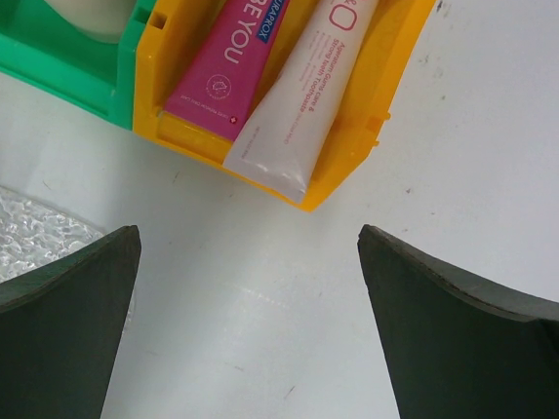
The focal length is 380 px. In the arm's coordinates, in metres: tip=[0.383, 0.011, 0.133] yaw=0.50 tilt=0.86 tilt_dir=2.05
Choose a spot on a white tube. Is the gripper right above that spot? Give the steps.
White tube: at (310, 91)
Where the gripper would land: (247, 210)
Offset right in the picture ≈ 0.034 m
Offset up in the picture ≈ 0.069 m
Picture right, in the arm's axes = (cos(yaw), sin(yaw)) = (cos(0.50), sin(0.50)) = (0.878, 0.479)
Picture up, in the arm's axes = (-sin(yaw), cos(yaw)) = (-0.479, 0.878)
Move = offset right × picture right + offset up × picture up = 0.034 × (0.878, 0.479) + 0.069 × (-0.479, 0.878) = (-0.003, 0.077) m
Goal = tip + move = (0.383, 0.011) + (-0.003, 0.077) = (0.380, 0.088) m
Length of the move = √((-0.003)² + 0.077²) = 0.077 m
Lined up (within 0.02 m)? 0.077 ≥ 0.02, so no
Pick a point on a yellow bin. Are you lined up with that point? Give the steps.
Yellow bin: at (393, 62)
Where the gripper would land: (247, 210)
Offset right in the picture ≈ 0.070 m
Offset up in the picture ≈ 0.076 m
Picture right, in the arm's axes = (cos(yaw), sin(yaw)) = (cos(0.50), sin(0.50)) = (0.878, 0.479)
Picture up, in the arm's axes = (-sin(yaw), cos(yaw)) = (-0.479, 0.878)
Move = offset right × picture right + offset up × picture up = 0.070 × (0.878, 0.479) + 0.076 × (-0.479, 0.878) = (0.025, 0.100) m
Goal = tip + move = (0.383, 0.011) + (0.025, 0.100) = (0.408, 0.111) m
Length of the move = √(0.025² + 0.100²) = 0.103 m
Lined up (within 0.02 m)? 0.103 ≥ 0.02, so no
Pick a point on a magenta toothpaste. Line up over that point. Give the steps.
Magenta toothpaste: at (232, 47)
Where the gripper would land: (247, 210)
Offset right in the picture ≈ -0.008 m
Offset up in the picture ≈ 0.094 m
Picture right, in the arm's axes = (cos(yaw), sin(yaw)) = (cos(0.50), sin(0.50)) = (0.878, 0.479)
Picture up, in the arm's axes = (-sin(yaw), cos(yaw)) = (-0.479, 0.878)
Move = offset right × picture right + offset up × picture up = -0.008 × (0.878, 0.479) + 0.094 × (-0.479, 0.878) = (-0.052, 0.079) m
Goal = tip + move = (0.383, 0.011) + (-0.052, 0.079) = (0.331, 0.090) m
Length of the move = √((-0.052)² + 0.079²) = 0.095 m
Lined up already (within 0.02 m)? 0.095 ≥ 0.02, so no
